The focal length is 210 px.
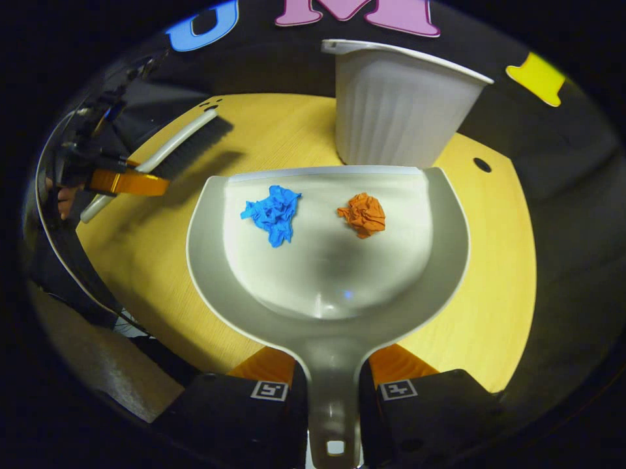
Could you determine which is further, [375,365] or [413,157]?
[413,157]

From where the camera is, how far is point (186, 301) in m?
0.28

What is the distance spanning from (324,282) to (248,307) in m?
0.06

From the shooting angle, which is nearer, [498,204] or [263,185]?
[263,185]

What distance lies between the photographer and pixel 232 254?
0.556 feet

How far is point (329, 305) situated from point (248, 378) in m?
0.09

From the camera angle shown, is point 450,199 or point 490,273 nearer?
point 450,199

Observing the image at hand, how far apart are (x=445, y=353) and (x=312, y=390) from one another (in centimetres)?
23.9

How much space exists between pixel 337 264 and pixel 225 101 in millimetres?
787

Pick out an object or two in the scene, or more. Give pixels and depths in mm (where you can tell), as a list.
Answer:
- orange scrap [364,213]: 161 mm
- white ribbed garbage bin [394,114]: 189 mm
- broom [180,154]
- white dustpan [329,287]: 154 mm
- crumpled blue scrap [272,213]: 172 mm

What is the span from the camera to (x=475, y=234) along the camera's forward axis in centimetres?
27.7

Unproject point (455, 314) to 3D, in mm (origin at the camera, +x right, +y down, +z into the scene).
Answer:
(196, 127, 220)

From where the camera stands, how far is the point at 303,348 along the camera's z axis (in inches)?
4.10

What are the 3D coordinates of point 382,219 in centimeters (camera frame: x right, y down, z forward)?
(5.5, -1.4, 16.0)

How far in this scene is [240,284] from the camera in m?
0.16

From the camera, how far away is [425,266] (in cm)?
14.2

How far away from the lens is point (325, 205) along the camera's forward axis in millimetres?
173

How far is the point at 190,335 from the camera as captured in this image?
24.5 cm
